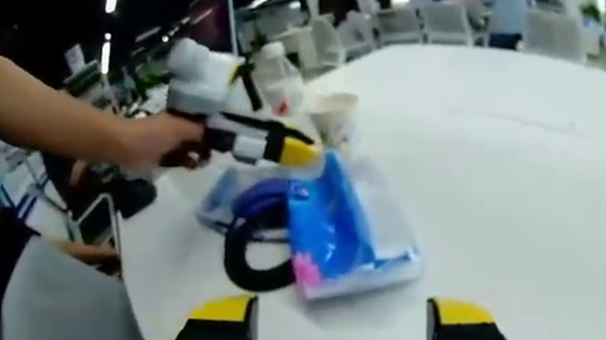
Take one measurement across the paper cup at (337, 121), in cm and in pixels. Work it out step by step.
Physical span ≈ 5.7 cm
Edge pixels: (313, 121), (356, 121)
Apparent span = 356 − 313 = 43 px
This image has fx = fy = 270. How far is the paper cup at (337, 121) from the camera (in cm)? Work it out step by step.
Distance = focal length × physical span ÷ apparent span = 270 × 5.7 ÷ 43 = 35.8 cm
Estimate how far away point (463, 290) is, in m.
0.189
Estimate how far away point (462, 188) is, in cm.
28.1
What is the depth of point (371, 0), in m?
2.334
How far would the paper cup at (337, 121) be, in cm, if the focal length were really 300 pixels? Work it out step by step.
Distance = focal length × physical span ÷ apparent span = 300 × 5.7 ÷ 43 = 39.8 cm
